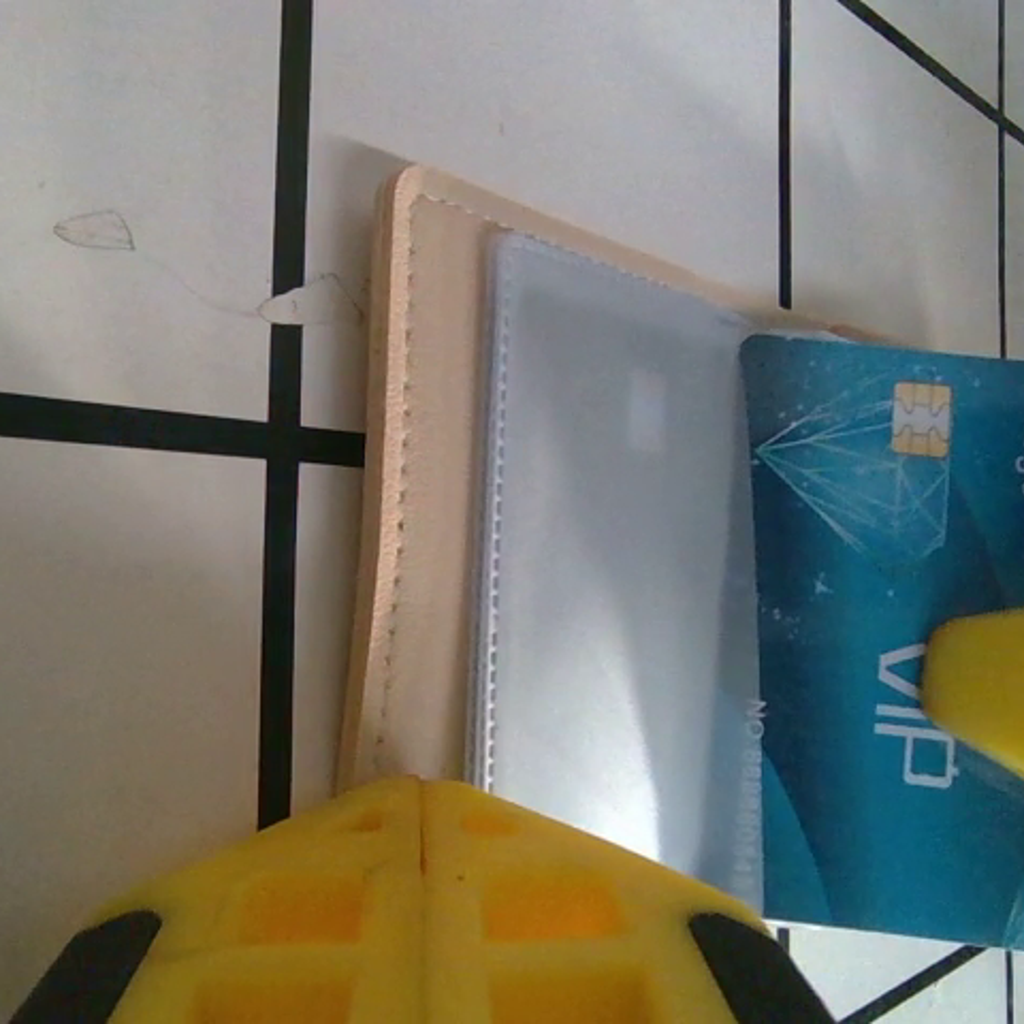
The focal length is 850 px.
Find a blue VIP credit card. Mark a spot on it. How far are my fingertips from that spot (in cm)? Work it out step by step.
Where the fingertips would meet: at (411, 824), depth ≈ 9.4 cm
Blue VIP credit card: at (918, 478), depth ≈ 12.0 cm
Ahead = object depth − fingertip depth = 12.0 − 9.4 = 2.6 cm
Right of the fingertips ≈ 7.3 cm
Down from the fingertips ≈ -4.0 cm
Straight-line distance = √(ahead² + right² + down²) = √(2.6² + 7.3² + (-4.0)²) = 8.7 cm
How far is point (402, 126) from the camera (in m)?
0.102
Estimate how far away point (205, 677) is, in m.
0.086
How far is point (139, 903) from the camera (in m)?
0.068
